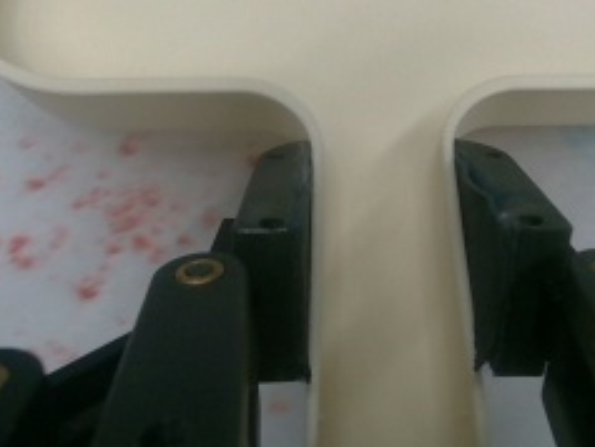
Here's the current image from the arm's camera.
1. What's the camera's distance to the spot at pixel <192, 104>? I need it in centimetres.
Looks like 9.9 cm.
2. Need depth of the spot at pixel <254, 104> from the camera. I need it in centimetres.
9.7 cm or so.
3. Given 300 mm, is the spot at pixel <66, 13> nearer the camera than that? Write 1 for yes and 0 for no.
1
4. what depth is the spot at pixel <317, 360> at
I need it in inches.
The camera is 3.7 in from the spot at pixel <317, 360>.
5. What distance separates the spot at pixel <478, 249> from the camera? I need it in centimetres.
The depth is 8.1 cm.
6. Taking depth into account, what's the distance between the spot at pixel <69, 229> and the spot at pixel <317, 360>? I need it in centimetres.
Approximately 7.7 cm.
